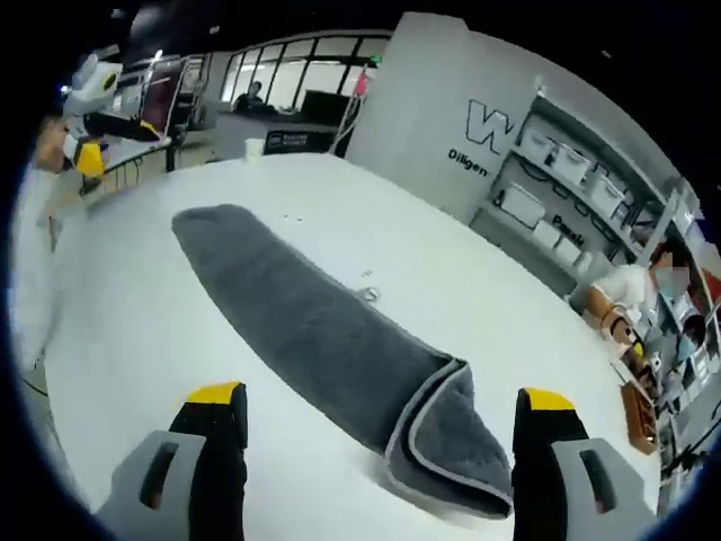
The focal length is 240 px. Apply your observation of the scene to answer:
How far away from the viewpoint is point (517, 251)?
2.121 metres

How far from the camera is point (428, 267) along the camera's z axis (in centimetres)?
52.3

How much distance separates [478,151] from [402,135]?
32.91 inches

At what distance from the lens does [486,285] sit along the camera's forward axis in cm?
56.1

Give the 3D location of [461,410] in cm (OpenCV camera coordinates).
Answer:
(10.3, 15.3, 23.8)

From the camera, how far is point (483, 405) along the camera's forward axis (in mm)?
291

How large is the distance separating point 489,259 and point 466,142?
78.52 inches

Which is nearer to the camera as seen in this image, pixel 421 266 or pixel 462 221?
pixel 421 266

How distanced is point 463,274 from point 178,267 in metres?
0.599

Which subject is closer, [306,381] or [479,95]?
[306,381]

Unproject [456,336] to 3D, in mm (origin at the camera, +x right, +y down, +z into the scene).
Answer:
(143, 94, 386)

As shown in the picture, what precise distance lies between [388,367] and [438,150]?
8.353ft

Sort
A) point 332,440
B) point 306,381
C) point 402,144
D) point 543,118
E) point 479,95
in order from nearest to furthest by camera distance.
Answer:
point 332,440
point 306,381
point 543,118
point 479,95
point 402,144

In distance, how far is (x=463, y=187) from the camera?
2259 millimetres

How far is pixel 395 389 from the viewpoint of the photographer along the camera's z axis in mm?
263

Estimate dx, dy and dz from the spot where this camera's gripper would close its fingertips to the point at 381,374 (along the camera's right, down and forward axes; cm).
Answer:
(-0.2, 5.7, 14.5)

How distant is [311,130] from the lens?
6.995ft

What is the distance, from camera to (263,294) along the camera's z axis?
300 mm

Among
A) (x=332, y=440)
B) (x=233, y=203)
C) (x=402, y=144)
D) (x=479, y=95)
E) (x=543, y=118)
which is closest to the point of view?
(x=332, y=440)

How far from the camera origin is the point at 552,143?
1.260 metres

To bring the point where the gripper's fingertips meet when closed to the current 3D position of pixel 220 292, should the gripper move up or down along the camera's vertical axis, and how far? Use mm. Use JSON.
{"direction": "up", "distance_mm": 40}

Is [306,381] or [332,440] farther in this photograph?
[306,381]

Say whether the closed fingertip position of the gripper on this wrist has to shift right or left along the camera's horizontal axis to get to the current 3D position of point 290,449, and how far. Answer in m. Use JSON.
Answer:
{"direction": "left", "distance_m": 0.093}

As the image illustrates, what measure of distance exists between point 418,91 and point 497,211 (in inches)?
61.87

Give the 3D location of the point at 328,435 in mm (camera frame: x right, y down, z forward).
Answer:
(-47, 159, 207)

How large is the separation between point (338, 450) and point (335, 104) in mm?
3922

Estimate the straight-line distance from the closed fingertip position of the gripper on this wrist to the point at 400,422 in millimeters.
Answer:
134
